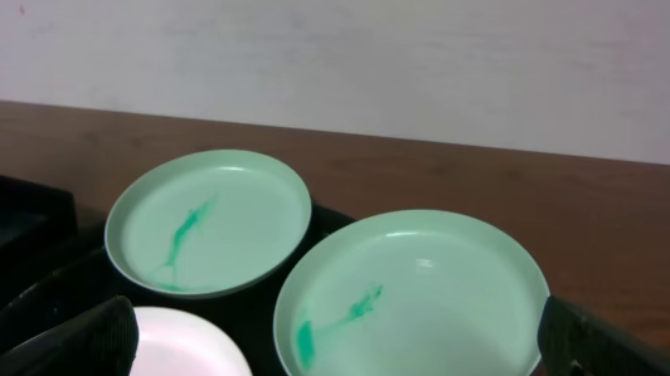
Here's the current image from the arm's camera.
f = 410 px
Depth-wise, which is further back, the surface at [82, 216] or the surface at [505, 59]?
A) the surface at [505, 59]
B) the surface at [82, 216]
A
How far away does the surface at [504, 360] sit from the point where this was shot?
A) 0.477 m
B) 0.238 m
B
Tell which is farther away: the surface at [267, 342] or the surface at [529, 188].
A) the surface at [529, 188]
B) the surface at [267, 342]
A
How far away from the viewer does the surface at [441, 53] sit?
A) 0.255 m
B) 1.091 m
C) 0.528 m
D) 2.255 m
C
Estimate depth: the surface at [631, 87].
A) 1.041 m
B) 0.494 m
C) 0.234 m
B
